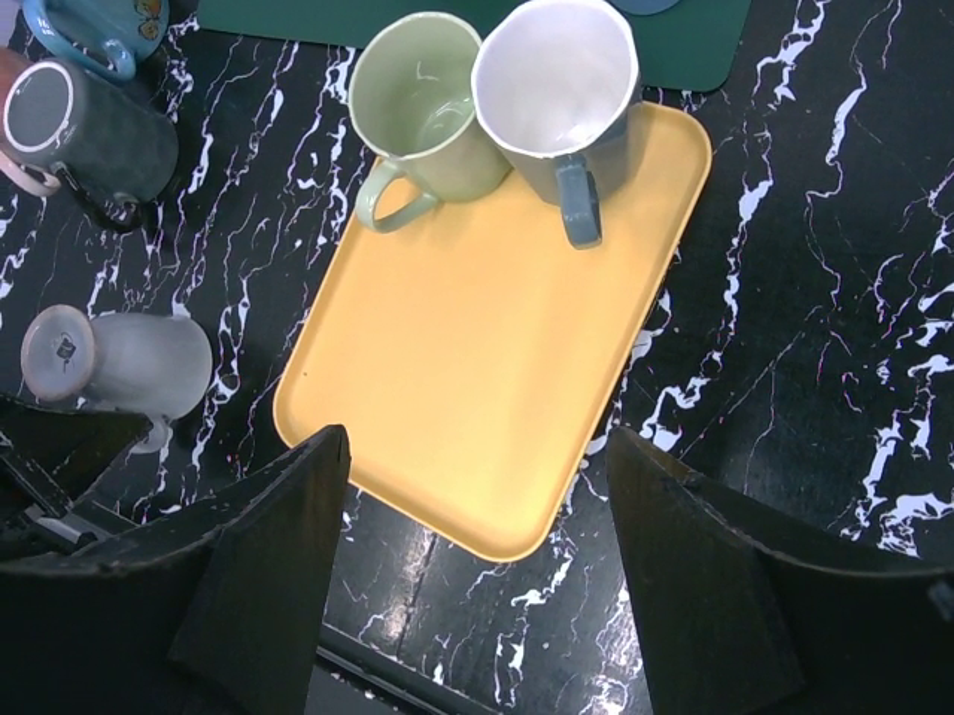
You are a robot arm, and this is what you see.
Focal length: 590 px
[request] Which lies at a smaller distance from the gripper's fingertips, the yellow plastic tray at x=465, y=341 or the pale green mug at x=409, y=93?
[reply] The yellow plastic tray
[request] The dark grey mug at x=75, y=127 to the left of the fingertips? Write 1 for yes and 0 for no.
[reply] 1
[request] For the dark grey mug at x=75, y=127 to reach the yellow plastic tray at x=465, y=341, which vertical direction in the image does it need to move?
[reply] Down
